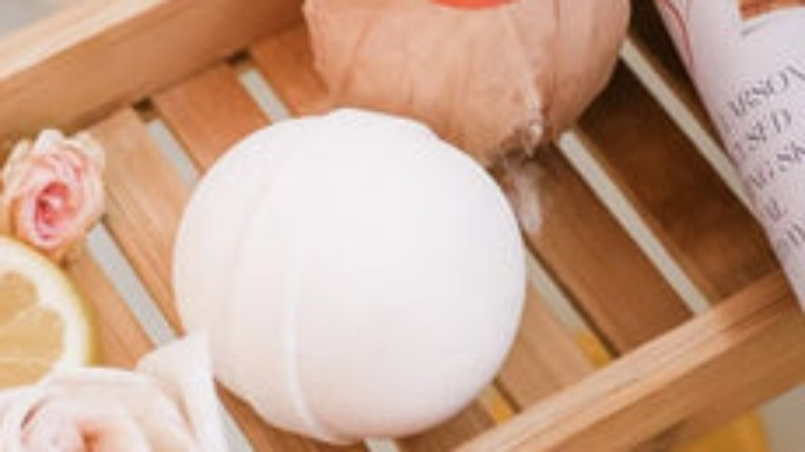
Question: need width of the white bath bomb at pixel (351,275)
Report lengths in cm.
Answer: 7.1 cm

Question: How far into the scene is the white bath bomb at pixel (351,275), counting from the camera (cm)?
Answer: 53.6 cm

